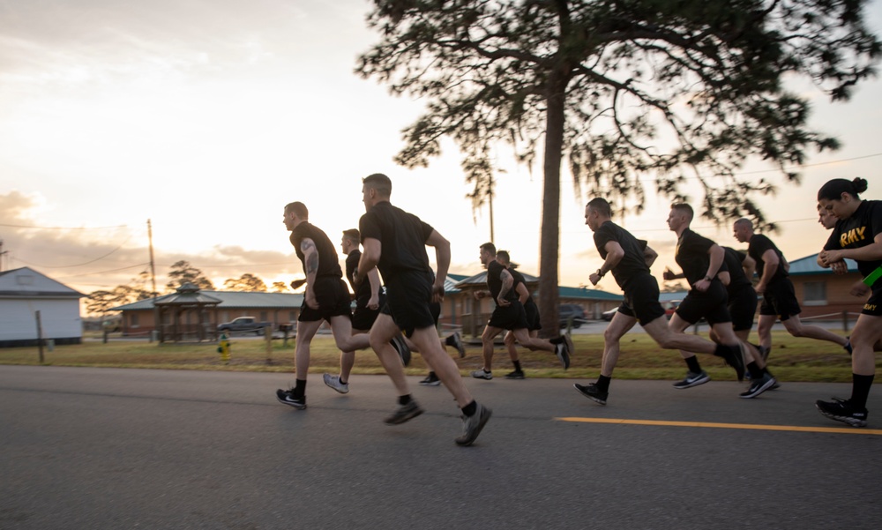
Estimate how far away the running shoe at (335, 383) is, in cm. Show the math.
Edges: (322, 375), (349, 390)
Real size across the line of sight ≈ 34.4 cm
Size in the image = sqrt((349 - 322)^2 + (390 - 375)^2) = 31 px
Focal length ≈ 660 px
Distance from the camera = focal length * real size / size in the image = 660 * 34.4 / 31 = 732.4 cm
